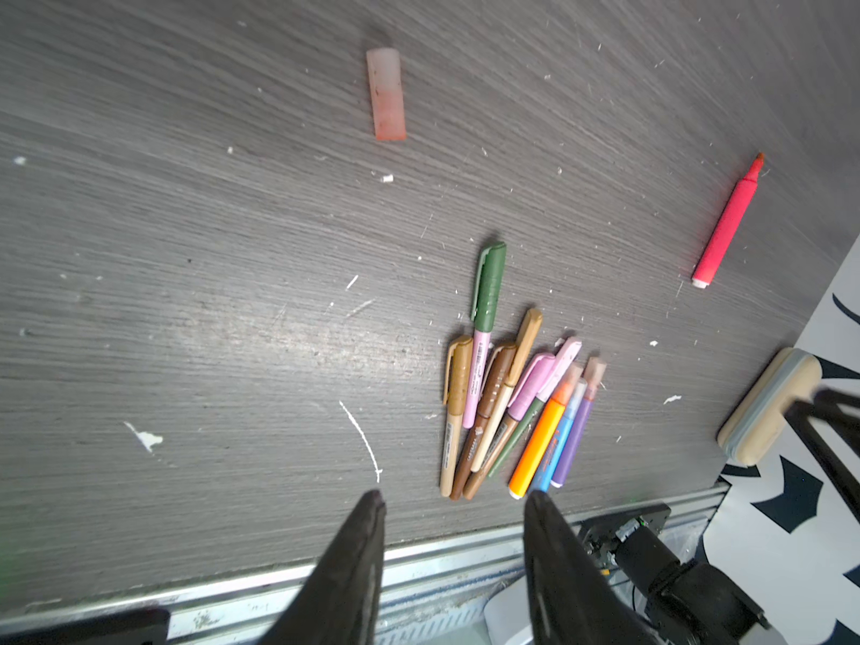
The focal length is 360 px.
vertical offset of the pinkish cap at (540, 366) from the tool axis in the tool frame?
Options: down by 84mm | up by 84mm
down by 84mm
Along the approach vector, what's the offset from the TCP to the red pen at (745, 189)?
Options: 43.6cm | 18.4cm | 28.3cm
28.3cm
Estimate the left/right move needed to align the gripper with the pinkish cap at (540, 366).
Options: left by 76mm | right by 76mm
right by 76mm
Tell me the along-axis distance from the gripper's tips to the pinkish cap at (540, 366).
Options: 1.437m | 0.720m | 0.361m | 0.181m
0.181m
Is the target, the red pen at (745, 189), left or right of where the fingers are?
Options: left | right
right
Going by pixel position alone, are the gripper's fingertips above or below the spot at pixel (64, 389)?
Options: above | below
below
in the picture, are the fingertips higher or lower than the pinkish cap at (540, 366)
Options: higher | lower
lower
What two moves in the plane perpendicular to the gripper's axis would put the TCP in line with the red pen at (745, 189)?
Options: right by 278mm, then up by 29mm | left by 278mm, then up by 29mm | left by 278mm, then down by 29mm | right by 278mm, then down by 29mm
right by 278mm, then up by 29mm
